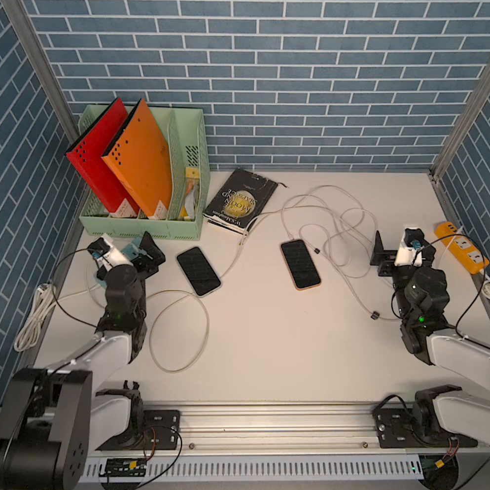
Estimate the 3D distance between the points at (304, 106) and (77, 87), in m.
0.65
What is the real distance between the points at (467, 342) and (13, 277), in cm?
95.0
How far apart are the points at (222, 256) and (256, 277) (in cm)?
11.5
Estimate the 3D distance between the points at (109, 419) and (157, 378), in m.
0.25
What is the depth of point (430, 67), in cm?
98.7
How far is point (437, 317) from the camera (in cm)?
69.2
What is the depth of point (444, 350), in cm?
60.8
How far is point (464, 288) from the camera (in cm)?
97.3
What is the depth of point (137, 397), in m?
0.68
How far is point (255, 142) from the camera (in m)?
1.18
